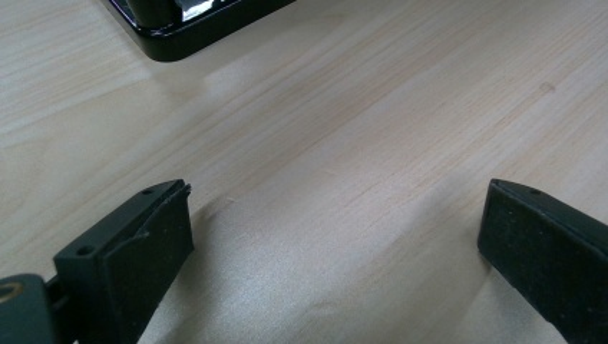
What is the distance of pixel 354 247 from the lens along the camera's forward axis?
0.322 feet

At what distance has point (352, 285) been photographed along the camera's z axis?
93 millimetres

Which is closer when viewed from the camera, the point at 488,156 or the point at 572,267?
the point at 572,267

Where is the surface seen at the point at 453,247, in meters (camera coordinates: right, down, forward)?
(0.047, 0.024, 0.098)

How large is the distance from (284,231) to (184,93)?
0.07 meters

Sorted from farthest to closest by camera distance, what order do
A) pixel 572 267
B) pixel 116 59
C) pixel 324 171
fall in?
pixel 116 59 > pixel 324 171 > pixel 572 267

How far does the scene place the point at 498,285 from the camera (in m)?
0.09

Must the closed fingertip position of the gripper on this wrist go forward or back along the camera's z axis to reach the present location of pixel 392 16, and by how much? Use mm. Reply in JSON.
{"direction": "forward", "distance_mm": 33}

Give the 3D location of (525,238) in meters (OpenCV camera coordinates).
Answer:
(0.051, 0.015, 0.072)

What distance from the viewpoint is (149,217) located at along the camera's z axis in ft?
0.22

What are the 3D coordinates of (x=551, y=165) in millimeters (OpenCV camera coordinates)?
(89, -2, 111)

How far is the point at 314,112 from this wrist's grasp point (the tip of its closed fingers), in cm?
3.2

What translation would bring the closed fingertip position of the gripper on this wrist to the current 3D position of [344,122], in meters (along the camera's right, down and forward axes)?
(0.006, -0.026, 0.006)

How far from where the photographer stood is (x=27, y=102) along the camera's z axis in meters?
0.12

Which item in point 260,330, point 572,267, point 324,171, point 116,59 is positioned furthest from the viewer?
point 116,59

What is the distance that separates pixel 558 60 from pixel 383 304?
13.0 centimetres

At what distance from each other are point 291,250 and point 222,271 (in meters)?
0.02

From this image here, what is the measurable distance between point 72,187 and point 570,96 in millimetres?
192

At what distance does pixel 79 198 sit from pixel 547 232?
13.4 centimetres

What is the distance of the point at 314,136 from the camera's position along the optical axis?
0.381 feet

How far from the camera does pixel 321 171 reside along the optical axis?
0.360ft

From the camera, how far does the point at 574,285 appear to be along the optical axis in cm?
6.1

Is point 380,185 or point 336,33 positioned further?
point 336,33

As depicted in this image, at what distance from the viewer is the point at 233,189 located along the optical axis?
10.6 centimetres

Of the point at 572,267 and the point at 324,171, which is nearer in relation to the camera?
the point at 572,267

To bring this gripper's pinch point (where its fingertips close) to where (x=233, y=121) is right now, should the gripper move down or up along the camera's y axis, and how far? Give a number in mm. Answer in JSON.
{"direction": "up", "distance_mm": 27}

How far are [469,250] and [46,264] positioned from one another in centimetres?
13.1
